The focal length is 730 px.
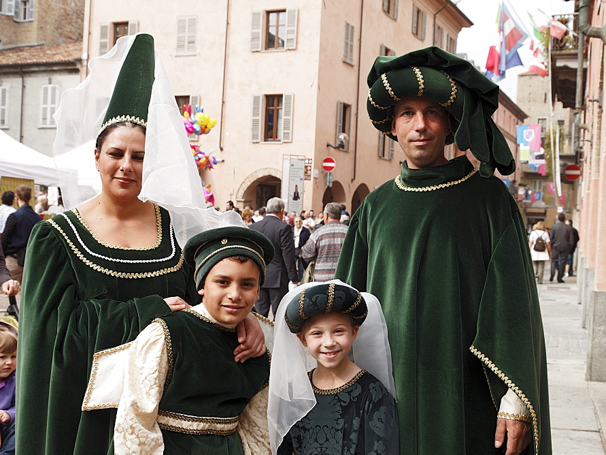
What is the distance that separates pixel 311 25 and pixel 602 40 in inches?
579

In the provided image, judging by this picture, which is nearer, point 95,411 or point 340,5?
point 95,411

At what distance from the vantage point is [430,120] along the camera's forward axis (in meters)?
2.62

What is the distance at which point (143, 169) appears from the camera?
2.52m

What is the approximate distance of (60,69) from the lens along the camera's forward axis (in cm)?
2649

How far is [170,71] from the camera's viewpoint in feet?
80.2

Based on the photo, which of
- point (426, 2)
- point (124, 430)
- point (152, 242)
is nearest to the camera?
point (124, 430)

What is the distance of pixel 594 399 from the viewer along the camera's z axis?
20.9ft

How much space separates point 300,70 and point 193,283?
2093 centimetres

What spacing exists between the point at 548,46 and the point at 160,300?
16.4 meters

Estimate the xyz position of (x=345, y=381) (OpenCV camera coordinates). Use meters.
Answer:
(0.15, 0.54, 2.54)

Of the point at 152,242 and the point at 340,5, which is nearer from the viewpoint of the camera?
the point at 152,242

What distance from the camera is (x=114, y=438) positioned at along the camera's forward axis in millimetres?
2260

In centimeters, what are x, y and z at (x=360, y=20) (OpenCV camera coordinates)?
(204, -730, 2569)

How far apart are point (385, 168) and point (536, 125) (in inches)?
231

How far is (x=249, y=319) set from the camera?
8.43 feet

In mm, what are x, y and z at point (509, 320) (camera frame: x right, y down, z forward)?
(695, 312, 2443)

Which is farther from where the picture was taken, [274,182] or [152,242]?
[274,182]

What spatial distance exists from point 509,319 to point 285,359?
77cm

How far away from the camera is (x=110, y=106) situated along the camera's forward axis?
2.68 m

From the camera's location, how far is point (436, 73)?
2.58 m

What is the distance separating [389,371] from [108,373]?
0.97m

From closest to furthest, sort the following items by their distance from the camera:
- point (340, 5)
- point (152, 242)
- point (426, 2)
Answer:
point (152, 242) → point (340, 5) → point (426, 2)
